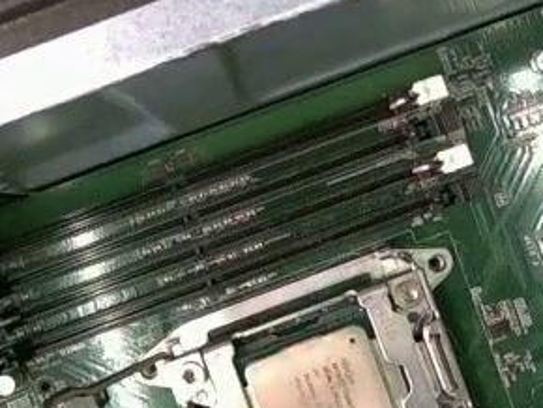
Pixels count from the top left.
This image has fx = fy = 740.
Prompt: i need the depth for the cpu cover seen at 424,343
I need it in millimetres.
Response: 221 mm

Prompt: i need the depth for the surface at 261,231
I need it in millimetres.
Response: 225 mm

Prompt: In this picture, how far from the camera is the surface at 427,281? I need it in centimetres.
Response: 22.3 cm

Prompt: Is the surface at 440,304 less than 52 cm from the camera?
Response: Yes

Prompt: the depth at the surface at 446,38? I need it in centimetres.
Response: 22.2 cm

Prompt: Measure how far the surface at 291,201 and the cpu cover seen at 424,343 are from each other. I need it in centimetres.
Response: 5.8 cm

